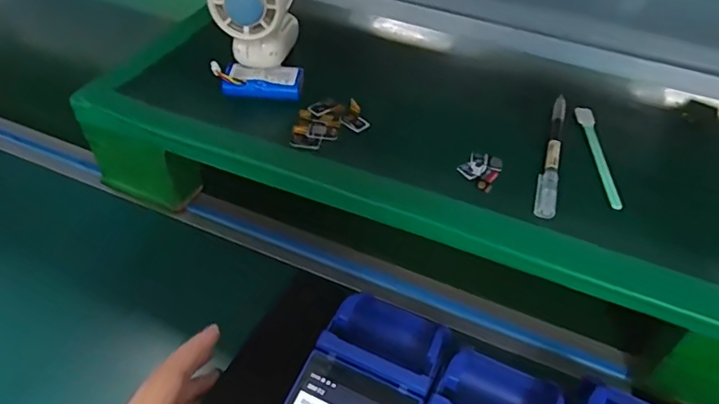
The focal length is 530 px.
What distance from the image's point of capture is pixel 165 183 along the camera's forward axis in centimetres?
48.6

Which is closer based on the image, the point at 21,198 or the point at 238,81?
the point at 238,81

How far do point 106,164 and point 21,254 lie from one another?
0.770m

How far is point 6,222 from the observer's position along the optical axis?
106.5cm

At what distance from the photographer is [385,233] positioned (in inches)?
21.95

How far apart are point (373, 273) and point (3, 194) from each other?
839mm

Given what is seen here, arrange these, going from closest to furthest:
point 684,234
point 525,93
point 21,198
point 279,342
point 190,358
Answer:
point 190,358, point 279,342, point 684,234, point 525,93, point 21,198

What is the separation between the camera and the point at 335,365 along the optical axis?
1.142ft

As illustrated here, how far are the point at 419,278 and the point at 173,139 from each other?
27.4 centimetres

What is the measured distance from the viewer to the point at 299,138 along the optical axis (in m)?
0.428

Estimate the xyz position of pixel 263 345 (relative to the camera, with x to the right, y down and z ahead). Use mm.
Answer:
(-77, 116, 427)

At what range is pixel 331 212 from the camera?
0.553m

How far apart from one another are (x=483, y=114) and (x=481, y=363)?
1.305 feet

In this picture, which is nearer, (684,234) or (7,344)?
(684,234)

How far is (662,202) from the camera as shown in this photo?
1.640ft

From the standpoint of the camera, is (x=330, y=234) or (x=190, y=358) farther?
(x=330, y=234)

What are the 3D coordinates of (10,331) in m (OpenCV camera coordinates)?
(-0.719, 0.267, 1.086)

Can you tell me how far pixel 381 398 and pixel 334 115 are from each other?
0.229 m

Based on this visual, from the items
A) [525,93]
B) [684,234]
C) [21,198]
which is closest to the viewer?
[684,234]

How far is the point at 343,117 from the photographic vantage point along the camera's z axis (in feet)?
1.447

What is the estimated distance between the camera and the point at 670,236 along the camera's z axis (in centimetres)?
48.1

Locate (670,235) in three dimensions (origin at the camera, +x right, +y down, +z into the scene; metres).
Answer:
(0.284, 0.031, 0.482)

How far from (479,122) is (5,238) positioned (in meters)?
0.961
